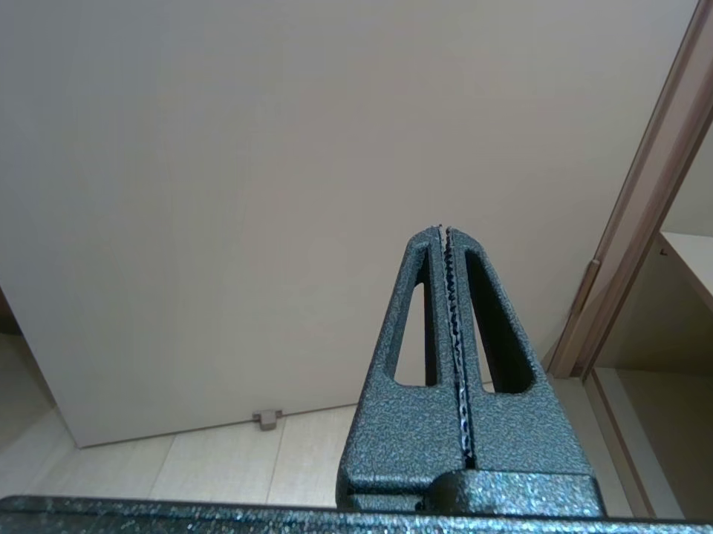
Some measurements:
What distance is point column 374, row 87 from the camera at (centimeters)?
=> around 57.1 cm
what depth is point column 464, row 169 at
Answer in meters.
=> around 0.651 m
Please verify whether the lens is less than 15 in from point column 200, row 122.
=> no
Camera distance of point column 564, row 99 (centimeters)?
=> around 60.8 cm
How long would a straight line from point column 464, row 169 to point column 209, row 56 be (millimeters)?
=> around 345 mm
